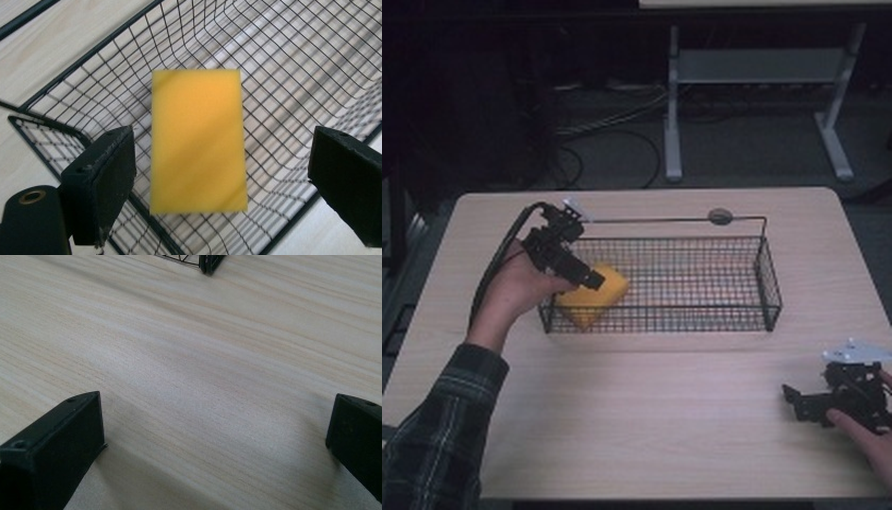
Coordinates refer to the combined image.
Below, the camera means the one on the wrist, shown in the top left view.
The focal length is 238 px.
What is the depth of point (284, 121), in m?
0.210
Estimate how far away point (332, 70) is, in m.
0.221
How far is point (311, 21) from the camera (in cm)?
23.0
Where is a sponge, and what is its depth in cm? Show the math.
Position in the image: (197, 141)
Endpoints: (198, 69), (198, 212)
Size in pixels = 212 - 69 = 143 px
True size ~ 10.5 cm
Depth = focal length * true size / size in pixels = 238 * 10.5 / 143 = 17.5 cm
